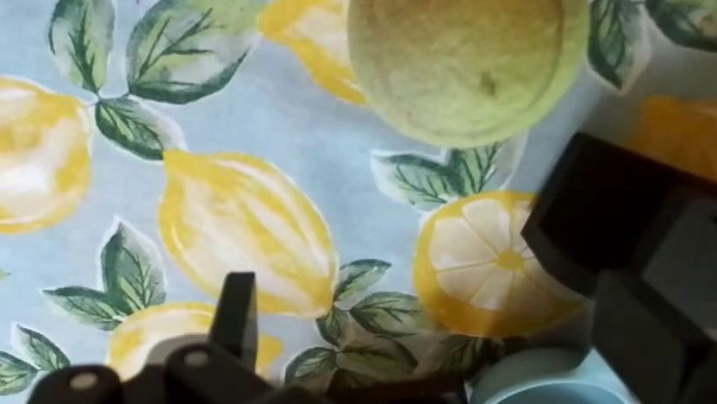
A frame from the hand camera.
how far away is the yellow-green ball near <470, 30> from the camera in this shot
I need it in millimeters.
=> approx. 157 mm
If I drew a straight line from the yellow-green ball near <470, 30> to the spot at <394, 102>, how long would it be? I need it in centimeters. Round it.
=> approx. 3 cm
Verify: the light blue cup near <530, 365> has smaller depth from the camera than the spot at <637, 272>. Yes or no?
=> no
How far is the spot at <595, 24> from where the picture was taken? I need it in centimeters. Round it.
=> approx. 22 cm
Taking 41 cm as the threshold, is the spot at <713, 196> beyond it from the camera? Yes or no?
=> no
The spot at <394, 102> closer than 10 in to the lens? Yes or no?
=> yes
